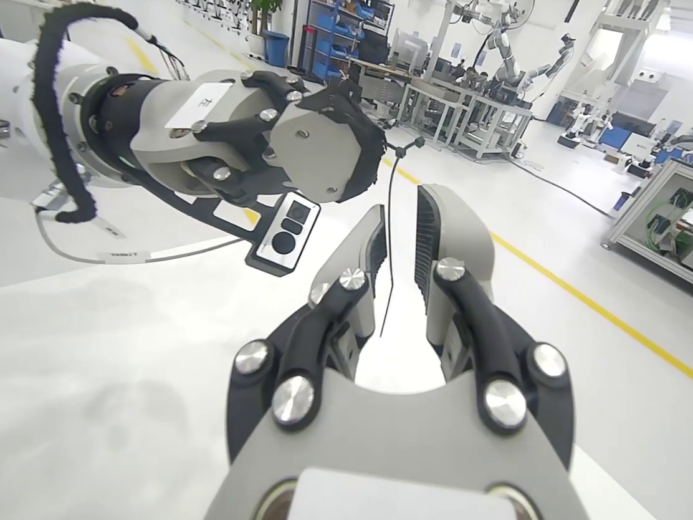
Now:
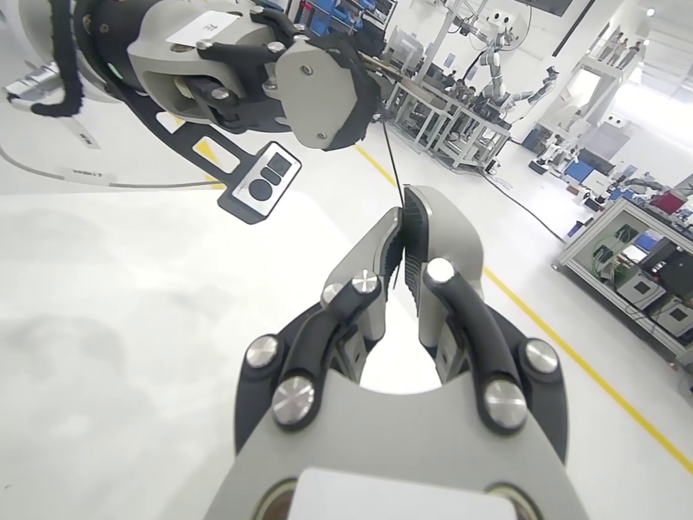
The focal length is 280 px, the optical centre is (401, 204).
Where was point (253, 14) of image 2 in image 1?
[244, 79]
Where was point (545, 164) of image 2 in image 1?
[576, 137]
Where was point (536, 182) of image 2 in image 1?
[569, 158]
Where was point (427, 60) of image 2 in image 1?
[434, 56]
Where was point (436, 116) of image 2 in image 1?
[451, 110]
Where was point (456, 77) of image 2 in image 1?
[465, 66]
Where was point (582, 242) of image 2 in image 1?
[632, 214]
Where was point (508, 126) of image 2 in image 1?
[529, 105]
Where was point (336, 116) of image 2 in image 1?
[343, 168]
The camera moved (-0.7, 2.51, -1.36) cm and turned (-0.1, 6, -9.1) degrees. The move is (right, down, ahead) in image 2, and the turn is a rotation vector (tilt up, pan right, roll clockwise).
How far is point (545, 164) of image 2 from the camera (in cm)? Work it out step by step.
Match in image 1: (576, 137)
Lens distortion: small
Corrected for the turn = (576, 137) rotated by (0.1, -6, 9.1) degrees = (545, 165)
Shift in y = 165 - 164 = 1 px, too small to triangulate
Estimated depth: about 635.4 cm
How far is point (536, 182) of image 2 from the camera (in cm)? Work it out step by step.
Match in image 1: (569, 158)
Lens distortion: small
Corrected for the turn = (569, 158) rotated by (0.1, -6, 9.1) degrees = (536, 183)
Shift in y = 183 - 182 = 1 px, too small to triangulate
Estimated depth: about 567.1 cm
